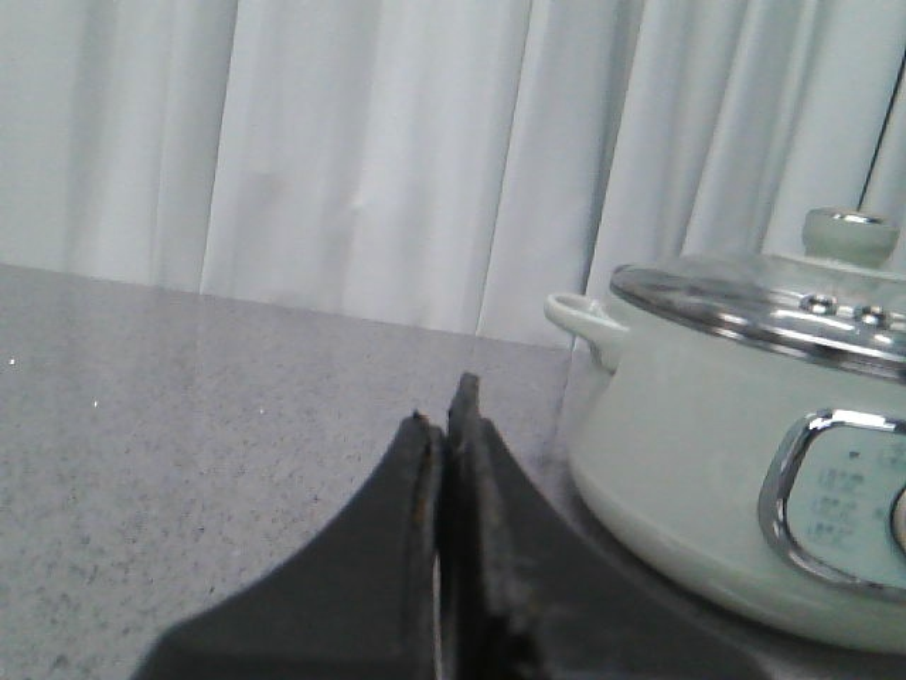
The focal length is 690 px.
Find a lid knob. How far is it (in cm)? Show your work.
Location: (850, 234)
Opposite edges: (844, 262), (855, 209)
Apparent size = sqrt((855 - 844)^2 + (262 - 209)^2) = 54 px
Physical size ≈ 2.8 cm
Distance from the camera = focal length * physical size / apparent size = 690 * 2.8 / 54 = 35.8 cm
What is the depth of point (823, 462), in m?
0.28
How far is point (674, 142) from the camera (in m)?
0.76
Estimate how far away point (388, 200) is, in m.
0.77
